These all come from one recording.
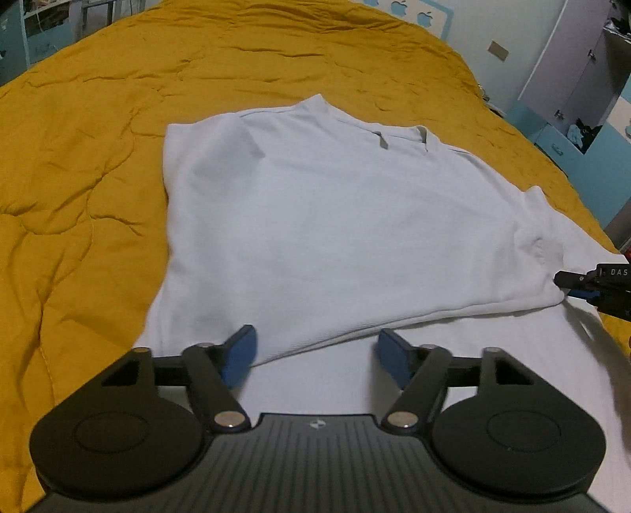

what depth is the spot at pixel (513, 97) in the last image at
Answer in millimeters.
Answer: about 1589 millimeters
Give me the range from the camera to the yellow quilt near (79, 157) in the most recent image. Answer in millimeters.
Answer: about 189 millimeters
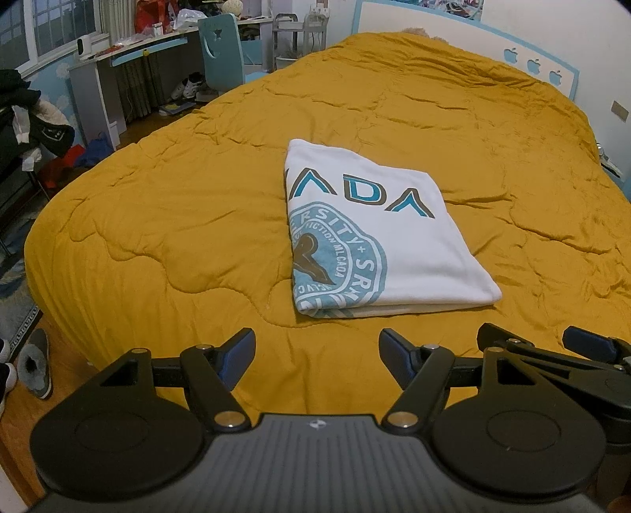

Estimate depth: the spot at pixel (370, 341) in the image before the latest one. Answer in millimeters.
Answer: about 160 millimeters
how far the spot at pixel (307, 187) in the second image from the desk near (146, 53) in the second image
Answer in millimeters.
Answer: about 2018 millimeters
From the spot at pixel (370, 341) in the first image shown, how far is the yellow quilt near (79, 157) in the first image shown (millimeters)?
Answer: about 285 millimeters
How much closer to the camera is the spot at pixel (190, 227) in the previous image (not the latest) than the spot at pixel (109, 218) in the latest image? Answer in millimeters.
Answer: 147 millimeters
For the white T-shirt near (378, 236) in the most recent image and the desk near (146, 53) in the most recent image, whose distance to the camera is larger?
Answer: the desk
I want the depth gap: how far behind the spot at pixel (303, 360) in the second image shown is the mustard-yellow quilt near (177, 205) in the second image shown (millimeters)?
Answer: about 129 millimeters
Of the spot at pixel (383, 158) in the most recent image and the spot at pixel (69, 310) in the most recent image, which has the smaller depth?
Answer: the spot at pixel (69, 310) in the most recent image
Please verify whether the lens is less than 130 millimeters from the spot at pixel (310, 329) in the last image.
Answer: nope
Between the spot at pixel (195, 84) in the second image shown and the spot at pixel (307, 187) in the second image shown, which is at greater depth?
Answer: the spot at pixel (195, 84) in the second image shown
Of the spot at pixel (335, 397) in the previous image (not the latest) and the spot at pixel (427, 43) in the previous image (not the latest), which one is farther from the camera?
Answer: the spot at pixel (427, 43) in the previous image (not the latest)
